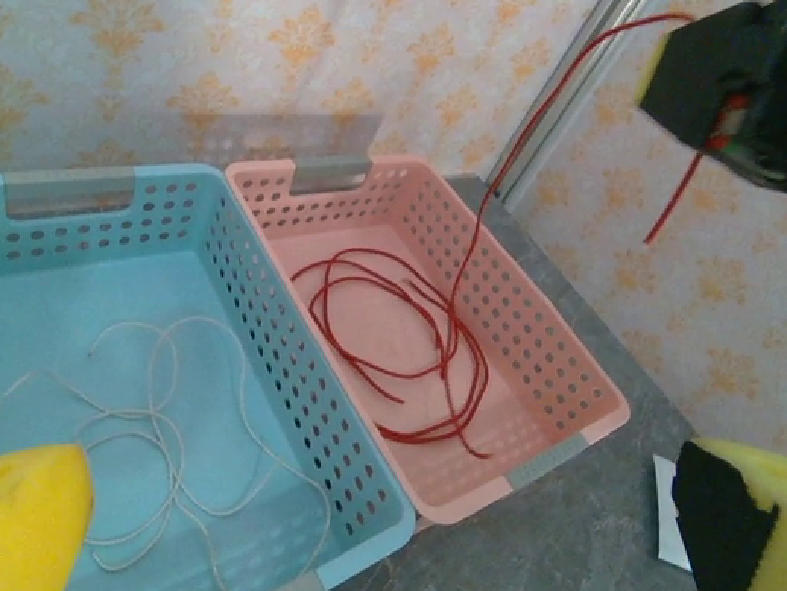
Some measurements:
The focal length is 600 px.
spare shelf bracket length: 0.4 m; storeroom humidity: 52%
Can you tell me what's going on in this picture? A gripper holds up a red cord above two plastic baskets side by side, with more red cords in one and whitish cords in the other.
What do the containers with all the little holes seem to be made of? They seem to be made of plastic.
Compute the distance from the fingertips to the pink basket near 538,325. 42.0 centimetres.
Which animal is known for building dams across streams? The beaver
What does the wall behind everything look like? It is pale with a repeating orange floral pattern, like wallpaper.
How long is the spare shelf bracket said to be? 0.4 m
